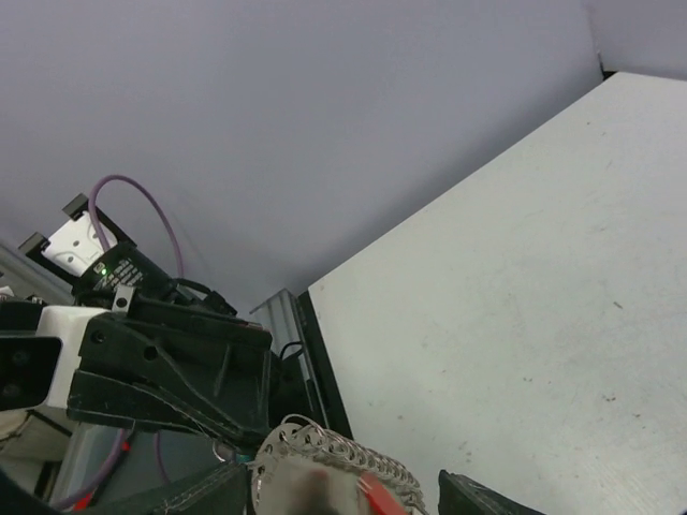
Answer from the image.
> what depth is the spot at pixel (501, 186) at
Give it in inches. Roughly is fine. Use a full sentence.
The spot at pixel (501, 186) is at a depth of 27 in.
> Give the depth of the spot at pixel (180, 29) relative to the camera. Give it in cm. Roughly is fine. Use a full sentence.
In camera coordinates, the spot at pixel (180, 29) has a depth of 58 cm.
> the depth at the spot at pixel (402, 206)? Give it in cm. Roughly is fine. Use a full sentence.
Looking through the camera, the spot at pixel (402, 206) is about 83 cm away.
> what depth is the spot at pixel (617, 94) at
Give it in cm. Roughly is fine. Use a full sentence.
The camera sees the spot at pixel (617, 94) at a depth of 66 cm.
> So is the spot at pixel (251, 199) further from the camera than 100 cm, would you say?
No
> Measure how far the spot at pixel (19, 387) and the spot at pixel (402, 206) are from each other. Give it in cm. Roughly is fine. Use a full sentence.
A straight line from the spot at pixel (19, 387) to the spot at pixel (402, 206) would be 70 cm long.
